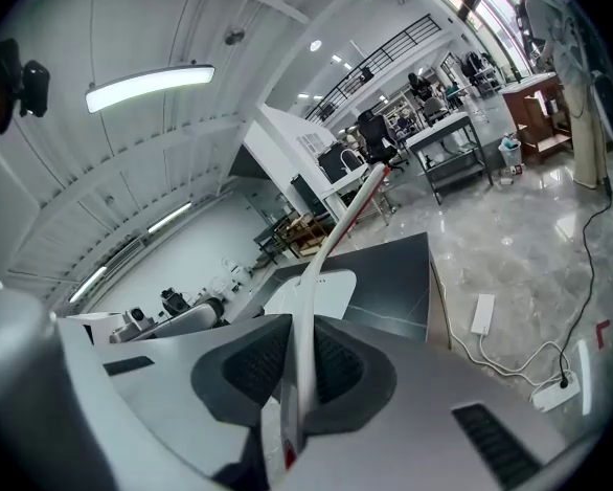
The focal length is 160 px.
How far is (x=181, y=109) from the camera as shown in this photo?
1292 millimetres

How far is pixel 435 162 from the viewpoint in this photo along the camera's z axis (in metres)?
1.415

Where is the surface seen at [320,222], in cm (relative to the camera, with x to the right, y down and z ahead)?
(28.0, -45.2, 309.0)

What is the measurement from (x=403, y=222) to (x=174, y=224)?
532.6 centimetres

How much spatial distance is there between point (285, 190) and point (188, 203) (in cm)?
242.8

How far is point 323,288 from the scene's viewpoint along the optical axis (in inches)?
20.33

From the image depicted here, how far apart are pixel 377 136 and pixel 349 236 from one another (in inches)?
64.95

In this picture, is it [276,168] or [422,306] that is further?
[276,168]

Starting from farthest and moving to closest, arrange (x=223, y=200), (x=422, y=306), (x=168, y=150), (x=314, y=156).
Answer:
(x=223, y=200) → (x=314, y=156) → (x=168, y=150) → (x=422, y=306)

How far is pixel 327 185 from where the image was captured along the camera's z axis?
98.38 inches

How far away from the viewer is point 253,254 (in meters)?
5.024

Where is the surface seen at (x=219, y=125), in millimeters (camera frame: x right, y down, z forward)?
(-1406, -1952, 1970)

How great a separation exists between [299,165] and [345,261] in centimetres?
227.3

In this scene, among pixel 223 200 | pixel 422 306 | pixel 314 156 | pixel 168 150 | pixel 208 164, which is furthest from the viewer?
pixel 223 200

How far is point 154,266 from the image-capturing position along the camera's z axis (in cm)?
322.6

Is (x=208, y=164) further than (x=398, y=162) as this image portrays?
Yes

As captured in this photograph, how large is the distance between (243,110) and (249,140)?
76.6 cm

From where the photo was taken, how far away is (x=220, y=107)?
1.775m

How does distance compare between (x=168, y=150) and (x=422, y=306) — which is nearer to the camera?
(x=422, y=306)

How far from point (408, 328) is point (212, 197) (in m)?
5.528

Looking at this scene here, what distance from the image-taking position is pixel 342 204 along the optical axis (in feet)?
8.538

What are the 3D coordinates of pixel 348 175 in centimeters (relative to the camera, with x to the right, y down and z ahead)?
(63.2, -102.8, 218.2)

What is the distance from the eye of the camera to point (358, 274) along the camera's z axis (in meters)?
0.443
